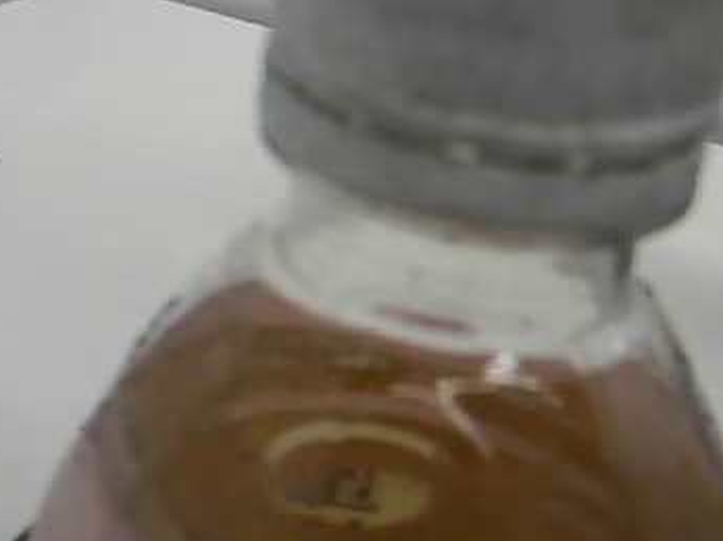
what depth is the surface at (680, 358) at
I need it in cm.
42.0 cm
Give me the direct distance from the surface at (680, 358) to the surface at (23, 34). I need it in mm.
453 mm
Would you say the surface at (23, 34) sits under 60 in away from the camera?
yes
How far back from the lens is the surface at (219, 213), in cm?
47.8 cm
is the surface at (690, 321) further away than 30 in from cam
no
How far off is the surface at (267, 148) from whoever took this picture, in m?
0.537 m
